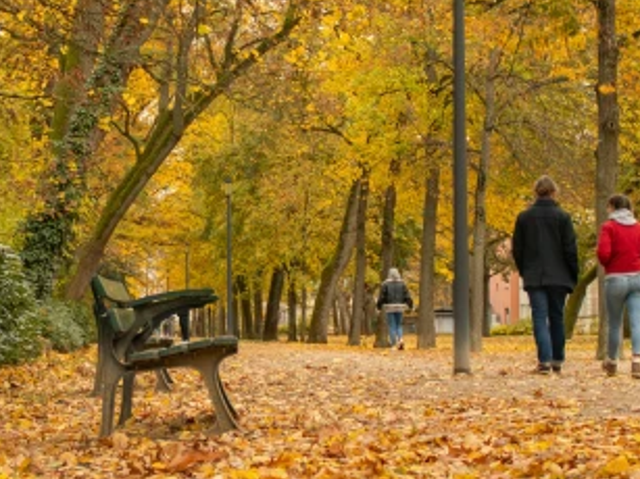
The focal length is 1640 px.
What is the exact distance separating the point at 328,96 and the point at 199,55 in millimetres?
8369

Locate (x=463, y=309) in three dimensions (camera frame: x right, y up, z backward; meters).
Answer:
(1.49, -0.73, -17.36)

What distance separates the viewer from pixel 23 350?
58.2 ft

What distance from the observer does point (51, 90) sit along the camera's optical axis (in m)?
22.7

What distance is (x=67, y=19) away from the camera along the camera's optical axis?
15.0 meters

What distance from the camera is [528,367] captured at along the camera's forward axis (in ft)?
61.8

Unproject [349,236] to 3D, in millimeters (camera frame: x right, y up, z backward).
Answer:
(735, 78, -42402)

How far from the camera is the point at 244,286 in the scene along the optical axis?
6208 cm

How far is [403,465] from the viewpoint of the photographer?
829cm

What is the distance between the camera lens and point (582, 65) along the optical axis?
97.3 feet

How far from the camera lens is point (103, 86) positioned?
23596mm

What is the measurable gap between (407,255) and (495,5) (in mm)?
25311

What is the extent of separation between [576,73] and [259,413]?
65.2ft

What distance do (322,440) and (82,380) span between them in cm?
850

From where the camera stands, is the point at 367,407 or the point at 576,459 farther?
the point at 367,407

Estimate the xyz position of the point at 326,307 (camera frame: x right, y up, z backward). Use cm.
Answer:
(16, -186, -4526)

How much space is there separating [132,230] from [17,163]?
23.8 meters

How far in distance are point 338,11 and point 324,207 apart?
24.4 m

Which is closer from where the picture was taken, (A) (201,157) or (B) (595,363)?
(B) (595,363)

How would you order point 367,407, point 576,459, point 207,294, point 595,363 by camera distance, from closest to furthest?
point 576,459
point 207,294
point 367,407
point 595,363

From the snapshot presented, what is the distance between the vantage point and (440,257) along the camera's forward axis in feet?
165

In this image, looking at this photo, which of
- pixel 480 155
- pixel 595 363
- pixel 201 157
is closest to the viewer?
pixel 595 363

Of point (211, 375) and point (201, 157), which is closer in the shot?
point (211, 375)
